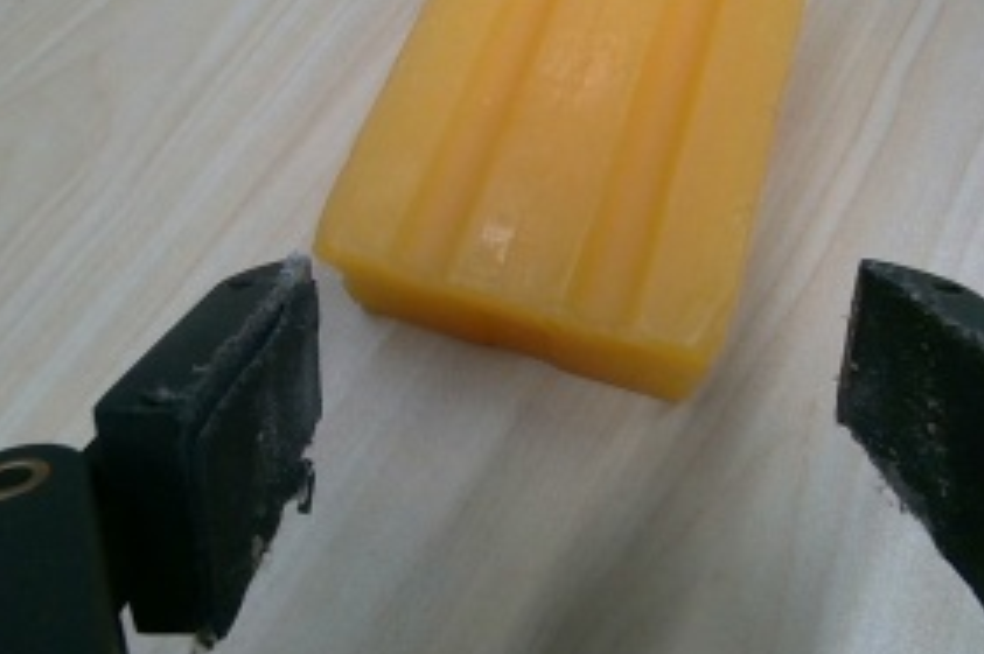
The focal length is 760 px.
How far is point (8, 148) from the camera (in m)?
0.18
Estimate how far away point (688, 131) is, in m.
0.13
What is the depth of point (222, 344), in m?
0.07
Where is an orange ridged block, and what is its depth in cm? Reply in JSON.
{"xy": [537, 222], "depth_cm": 12.8}
